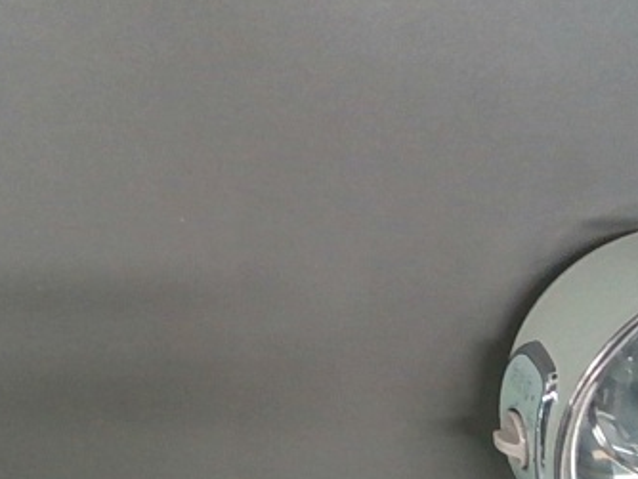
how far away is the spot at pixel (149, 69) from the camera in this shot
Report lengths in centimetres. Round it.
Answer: Roughly 53 cm
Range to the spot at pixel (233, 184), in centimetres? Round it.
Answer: Roughly 55 cm
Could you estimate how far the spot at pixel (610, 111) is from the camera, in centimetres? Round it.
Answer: Roughly 55 cm
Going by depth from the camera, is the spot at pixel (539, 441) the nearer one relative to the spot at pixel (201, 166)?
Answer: Yes
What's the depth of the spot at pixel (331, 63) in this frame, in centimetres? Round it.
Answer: Roughly 53 cm
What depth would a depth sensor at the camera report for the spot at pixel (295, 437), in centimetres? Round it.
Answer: Roughly 59 cm
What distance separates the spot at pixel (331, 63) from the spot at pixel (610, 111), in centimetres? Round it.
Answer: Roughly 20 cm
